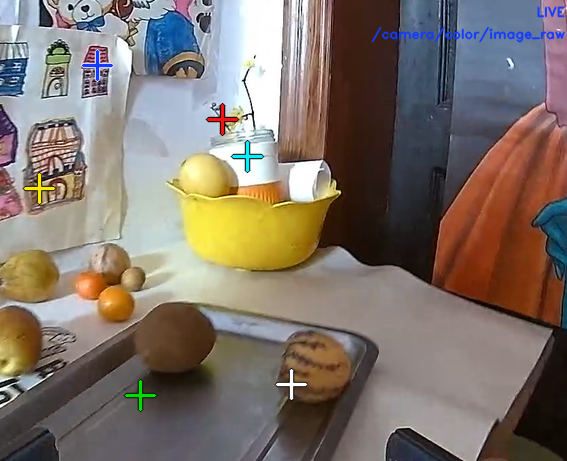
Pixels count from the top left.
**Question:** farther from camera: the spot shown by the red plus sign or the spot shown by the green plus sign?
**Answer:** The spot shown by the red plus sign.

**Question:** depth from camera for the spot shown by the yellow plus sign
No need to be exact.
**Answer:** ~0.52 meters.

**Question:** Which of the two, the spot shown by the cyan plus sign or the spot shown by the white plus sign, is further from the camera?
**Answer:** The spot shown by the cyan plus sign.

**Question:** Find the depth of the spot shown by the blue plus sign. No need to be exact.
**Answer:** ~0.56 meters.

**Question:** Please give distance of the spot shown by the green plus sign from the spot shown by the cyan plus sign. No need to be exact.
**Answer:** ~0.33 meters.

